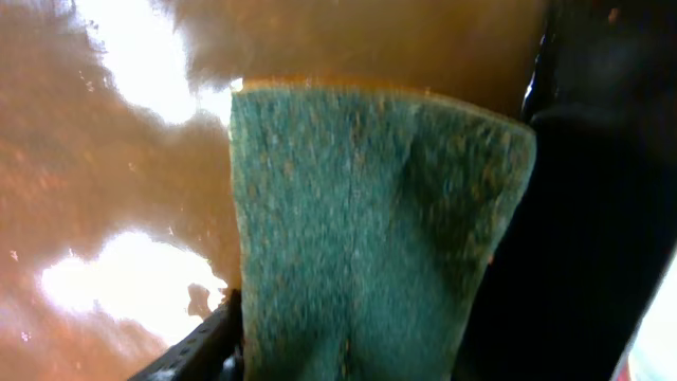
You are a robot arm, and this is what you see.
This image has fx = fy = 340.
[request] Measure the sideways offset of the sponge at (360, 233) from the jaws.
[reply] right 0.5 cm
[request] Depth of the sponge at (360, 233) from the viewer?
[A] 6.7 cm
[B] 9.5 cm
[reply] [A]
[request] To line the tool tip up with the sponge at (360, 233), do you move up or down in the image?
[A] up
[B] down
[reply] [A]
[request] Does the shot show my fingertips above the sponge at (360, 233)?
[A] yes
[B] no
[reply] [B]
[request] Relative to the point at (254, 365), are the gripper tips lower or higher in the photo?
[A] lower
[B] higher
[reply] [B]
